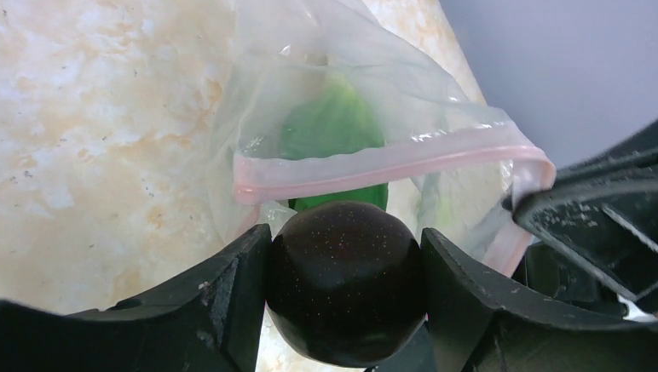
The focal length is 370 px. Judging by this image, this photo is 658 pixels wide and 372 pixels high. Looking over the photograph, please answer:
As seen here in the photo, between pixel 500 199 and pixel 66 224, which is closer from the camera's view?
pixel 500 199

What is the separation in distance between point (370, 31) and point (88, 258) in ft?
1.082

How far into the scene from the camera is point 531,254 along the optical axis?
14.10 inches

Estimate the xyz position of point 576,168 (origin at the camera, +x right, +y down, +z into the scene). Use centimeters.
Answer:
(9.9, -0.7, 14.3)

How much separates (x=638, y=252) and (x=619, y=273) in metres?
0.013

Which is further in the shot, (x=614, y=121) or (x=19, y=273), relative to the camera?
(x=614, y=121)

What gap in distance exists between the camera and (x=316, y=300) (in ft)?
0.373

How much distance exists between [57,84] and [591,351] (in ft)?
0.974

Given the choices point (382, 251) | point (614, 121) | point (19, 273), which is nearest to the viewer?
point (382, 251)

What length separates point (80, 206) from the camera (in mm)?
233

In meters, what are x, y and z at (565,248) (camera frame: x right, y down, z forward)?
(0.098, 0.026, 0.148)

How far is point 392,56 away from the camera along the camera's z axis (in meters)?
0.405

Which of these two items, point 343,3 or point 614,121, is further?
point 614,121

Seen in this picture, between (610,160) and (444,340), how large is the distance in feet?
0.339

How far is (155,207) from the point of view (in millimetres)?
258

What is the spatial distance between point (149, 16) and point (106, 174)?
0.426 ft

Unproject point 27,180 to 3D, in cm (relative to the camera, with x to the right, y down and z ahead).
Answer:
(-17.6, -0.3, 22.1)

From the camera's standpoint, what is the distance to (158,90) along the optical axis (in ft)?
0.913

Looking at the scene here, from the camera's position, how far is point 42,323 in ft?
0.138

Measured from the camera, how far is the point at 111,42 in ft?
0.873

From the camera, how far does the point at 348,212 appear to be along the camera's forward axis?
0.135 metres

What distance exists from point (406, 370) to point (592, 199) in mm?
282

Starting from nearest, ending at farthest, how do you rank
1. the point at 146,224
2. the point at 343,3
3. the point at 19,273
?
the point at 19,273
the point at 146,224
the point at 343,3
